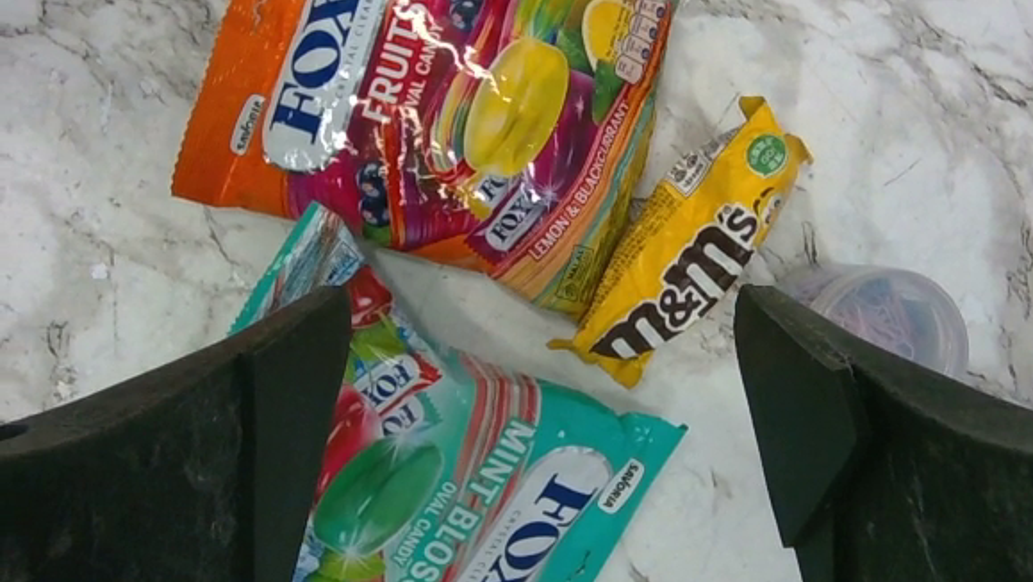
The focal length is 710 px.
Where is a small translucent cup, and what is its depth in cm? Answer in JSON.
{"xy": [884, 316], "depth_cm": 26.3}
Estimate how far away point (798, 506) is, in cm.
11.0
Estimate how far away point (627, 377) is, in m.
0.28
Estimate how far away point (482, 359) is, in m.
0.28
